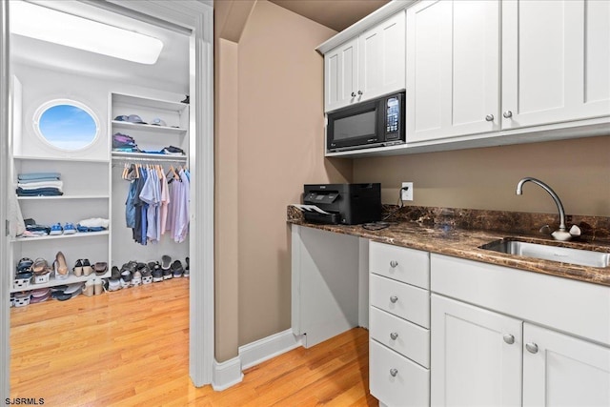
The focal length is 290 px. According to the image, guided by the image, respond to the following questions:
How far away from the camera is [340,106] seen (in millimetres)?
2096

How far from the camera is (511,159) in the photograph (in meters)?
1.58

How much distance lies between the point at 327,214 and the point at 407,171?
702mm

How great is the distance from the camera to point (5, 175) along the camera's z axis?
1156 millimetres

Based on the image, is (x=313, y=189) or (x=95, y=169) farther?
(x=95, y=169)

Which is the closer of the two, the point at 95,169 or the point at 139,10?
the point at 139,10

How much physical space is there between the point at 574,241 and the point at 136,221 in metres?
3.75

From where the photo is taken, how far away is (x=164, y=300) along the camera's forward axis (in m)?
2.96

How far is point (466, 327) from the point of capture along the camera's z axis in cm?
111

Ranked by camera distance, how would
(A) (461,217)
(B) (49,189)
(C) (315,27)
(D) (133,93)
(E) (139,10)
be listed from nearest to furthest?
(E) (139,10) → (A) (461,217) → (C) (315,27) → (B) (49,189) → (D) (133,93)

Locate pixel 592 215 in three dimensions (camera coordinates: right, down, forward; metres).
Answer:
(1.32, 0.06, 1.32)

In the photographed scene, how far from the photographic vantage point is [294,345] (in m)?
2.09

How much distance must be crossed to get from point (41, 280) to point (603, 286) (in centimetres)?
414

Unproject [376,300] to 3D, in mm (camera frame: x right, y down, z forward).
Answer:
(364, 492, 1460)

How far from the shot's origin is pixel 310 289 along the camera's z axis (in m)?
2.08

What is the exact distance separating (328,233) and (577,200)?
1390 mm

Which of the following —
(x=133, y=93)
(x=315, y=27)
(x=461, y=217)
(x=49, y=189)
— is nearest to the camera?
(x=461, y=217)

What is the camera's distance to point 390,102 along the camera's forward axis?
175 cm

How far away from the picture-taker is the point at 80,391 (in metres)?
1.64

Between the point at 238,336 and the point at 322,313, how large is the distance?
0.64 metres

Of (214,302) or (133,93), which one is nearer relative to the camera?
(214,302)

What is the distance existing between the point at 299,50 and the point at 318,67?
20 cm

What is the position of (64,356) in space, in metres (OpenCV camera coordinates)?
(-1.65, 1.05, 1.98)
